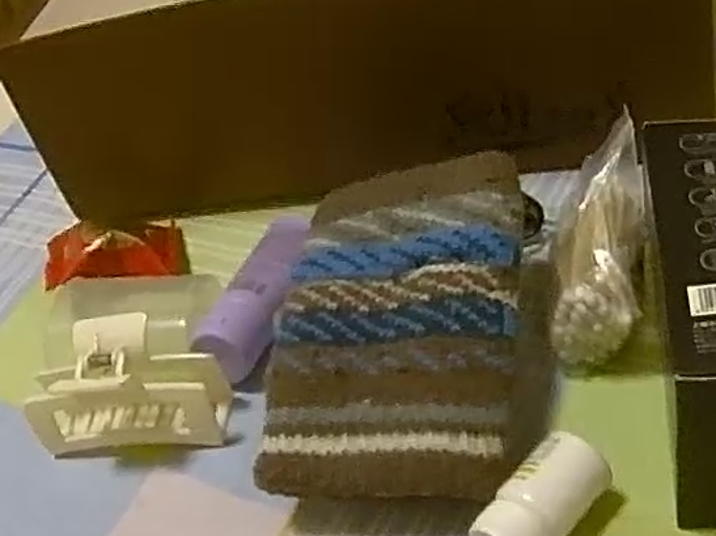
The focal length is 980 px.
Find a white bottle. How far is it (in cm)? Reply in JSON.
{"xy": [542, 501], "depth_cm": 30.7}
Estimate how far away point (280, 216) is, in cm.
45.2
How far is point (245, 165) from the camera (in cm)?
43.5
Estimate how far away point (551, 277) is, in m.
0.363
